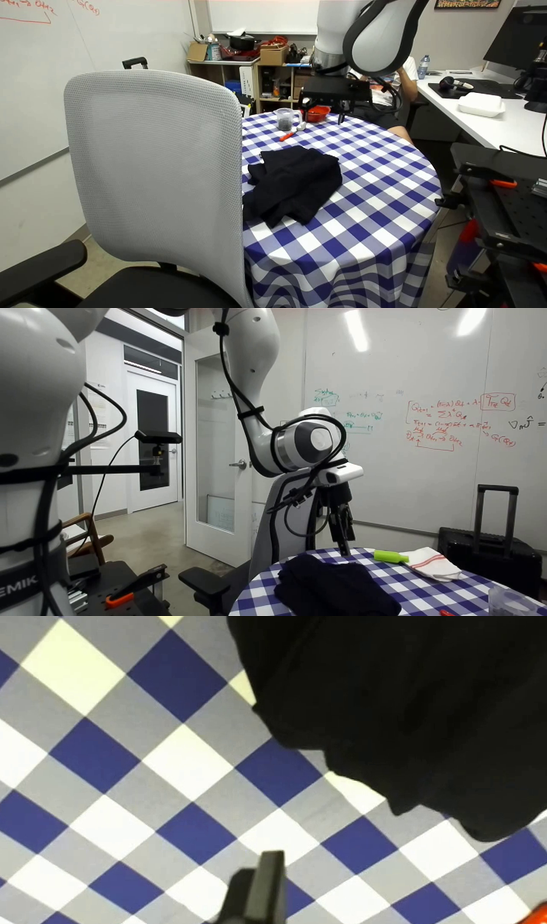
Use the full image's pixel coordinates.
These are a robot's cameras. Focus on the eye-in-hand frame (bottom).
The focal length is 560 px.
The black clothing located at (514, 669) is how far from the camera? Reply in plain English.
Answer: The distance from the camera to the black clothing located at (514, 669) is 302 millimeters.
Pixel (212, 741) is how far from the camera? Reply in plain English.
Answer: The distance from the camera to pixel (212, 741) is 386 millimeters.
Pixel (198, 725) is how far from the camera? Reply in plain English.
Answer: The distance from the camera to pixel (198, 725) is 379 millimeters.
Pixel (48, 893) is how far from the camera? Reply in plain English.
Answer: The distance from the camera to pixel (48, 893) is 476 millimeters.
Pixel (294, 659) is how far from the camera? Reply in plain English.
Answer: The distance from the camera to pixel (294, 659) is 323 millimeters.
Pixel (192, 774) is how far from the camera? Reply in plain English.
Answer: The distance from the camera to pixel (192, 774) is 402 millimeters.
